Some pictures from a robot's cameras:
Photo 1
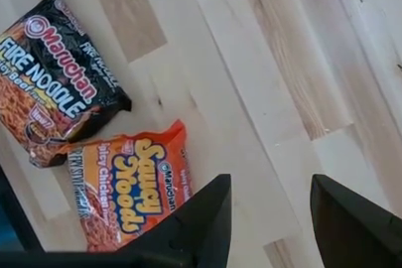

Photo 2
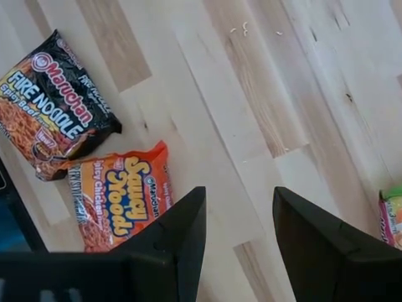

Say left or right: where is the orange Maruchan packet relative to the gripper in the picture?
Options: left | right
left
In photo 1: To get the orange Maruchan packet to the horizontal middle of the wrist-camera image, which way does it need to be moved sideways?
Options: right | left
right
